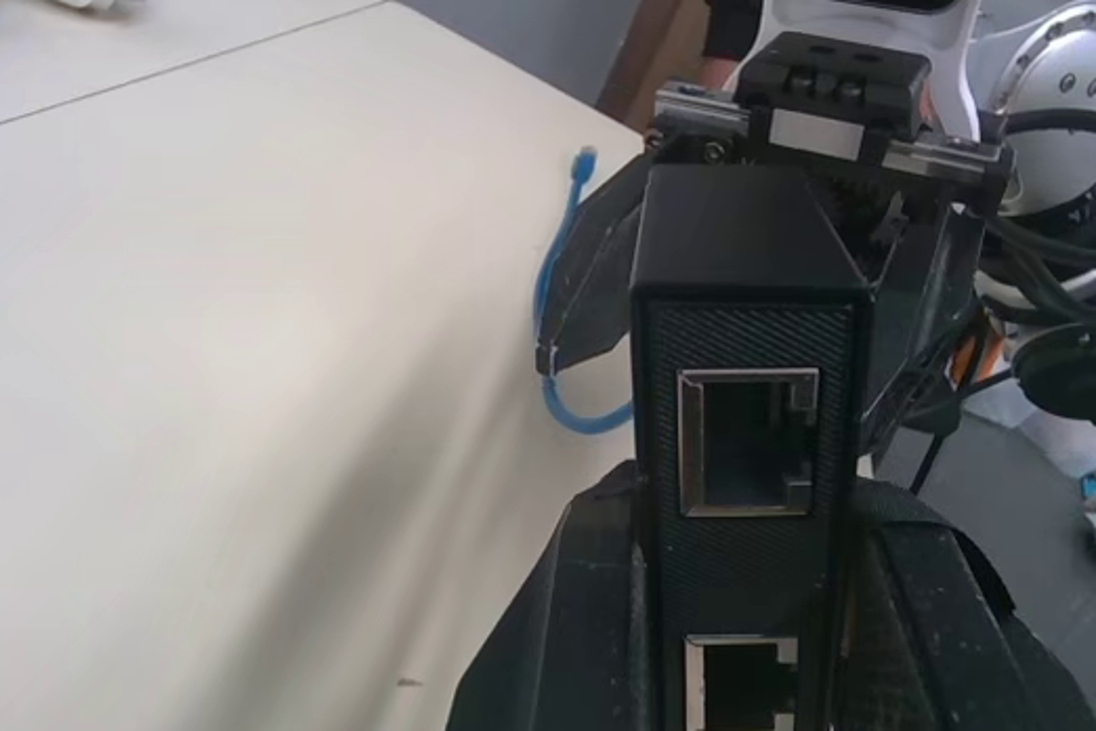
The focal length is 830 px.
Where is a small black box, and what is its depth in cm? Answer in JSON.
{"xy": [750, 295], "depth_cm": 7.3}
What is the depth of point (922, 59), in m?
0.170
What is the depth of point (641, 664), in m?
0.066
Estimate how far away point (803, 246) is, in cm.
8.2
